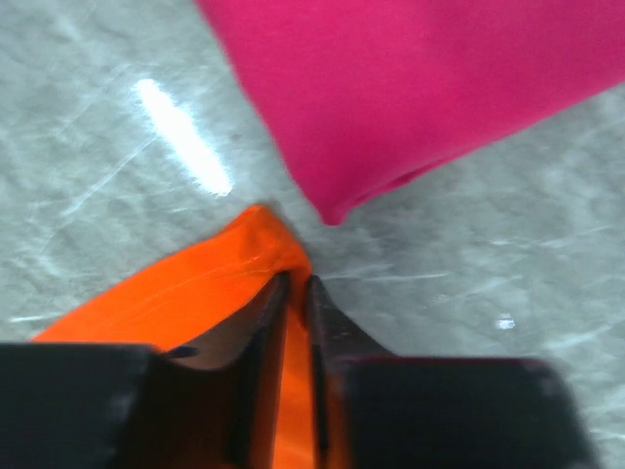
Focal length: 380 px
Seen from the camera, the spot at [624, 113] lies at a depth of 12.6 cm.
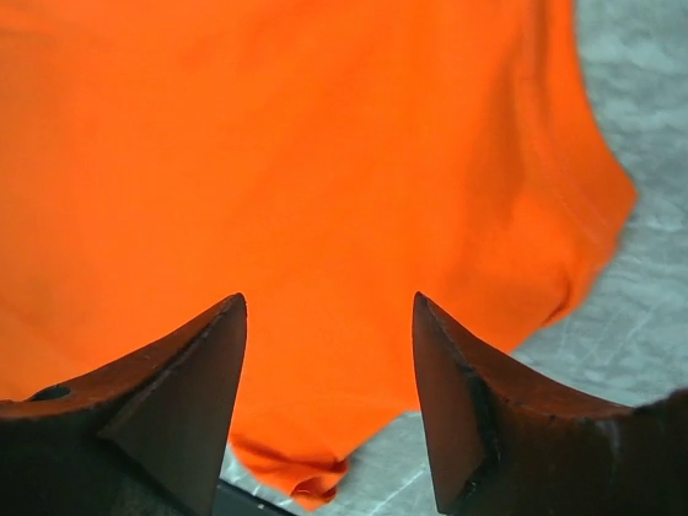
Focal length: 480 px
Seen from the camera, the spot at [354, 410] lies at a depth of 31.2 cm.
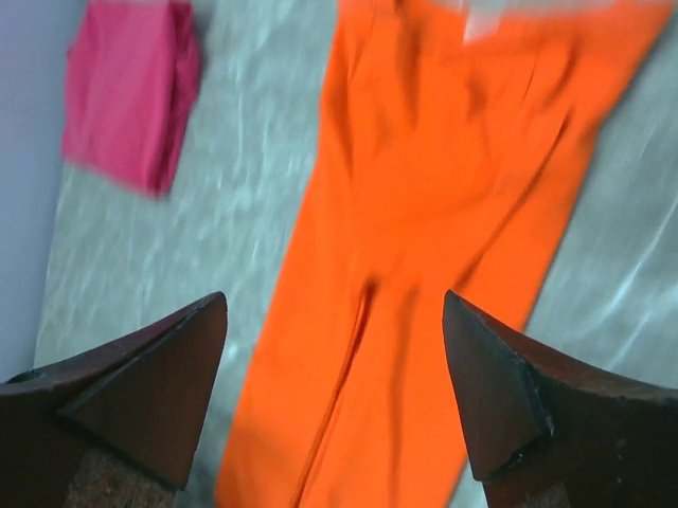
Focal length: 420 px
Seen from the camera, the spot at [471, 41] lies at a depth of 31.4 cm.
